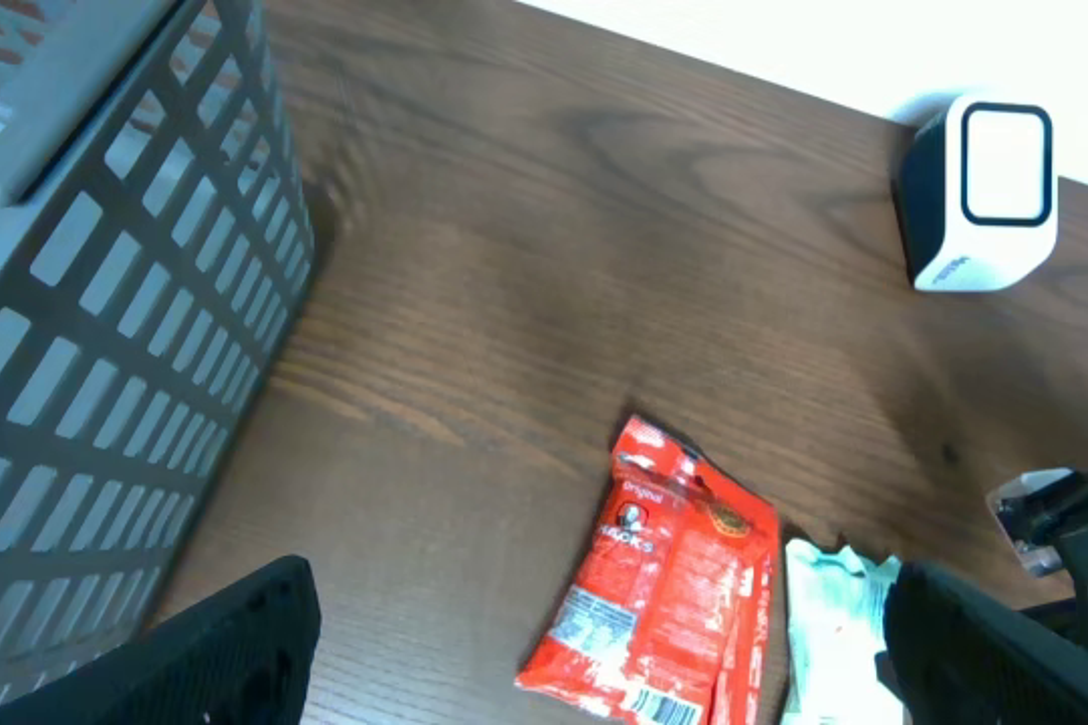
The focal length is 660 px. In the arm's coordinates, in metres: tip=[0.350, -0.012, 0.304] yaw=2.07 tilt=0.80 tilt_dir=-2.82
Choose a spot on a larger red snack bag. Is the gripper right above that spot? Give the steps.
Larger red snack bag: at (647, 655)
Spot straight below the gripper: (498, 587)
Error right in the image ≈ 0.082 m
Error up in the image ≈ -0.036 m
Image right, in the arm's axes = (cos(yaw), sin(yaw)) = (cos(2.07), sin(2.07)) = (-0.479, 0.878)
Image up, in the arm's axes = (-sin(yaw), cos(yaw)) = (-0.878, -0.479)
Move = error right · image right + error up · image up = 0.082 · (-0.479, 0.878) + (-0.036) · (-0.878, -0.479) = (-0.008, 0.089) m
Goal = tip + move = (0.350, -0.012) + (-0.008, 0.089) = (0.342, 0.077) m
Distance to move = √((-0.008)² + 0.089²) = 0.089 m
Lined up (within 0.02 m)? 0.089 ≥ 0.02, so no
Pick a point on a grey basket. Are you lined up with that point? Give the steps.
Grey basket: at (133, 242)
Spot straight below the gripper: (498, 587)
Error right in the image ≈ -0.131 m
Error up in the image ≈ 0.104 m
Image right, in the arm's axes = (cos(yaw), sin(yaw)) = (cos(2.07), sin(2.07)) = (-0.479, 0.878)
Image up, in the arm's axes = (-sin(yaw), cos(yaw)) = (-0.878, -0.479)
Move = error right · image right + error up · image up = -0.131 · (-0.479, 0.878) + 0.104 · (-0.878, -0.479) = (-0.029, -0.165) m
Goal = tip + move = (0.350, -0.012) + (-0.029, -0.165) = (0.321, -0.177) m
Distance to move = √((-0.029)² + (-0.165)²) = 0.168 m
Lined up (within 0.02 m)? 0.168 ≥ 0.02, so no
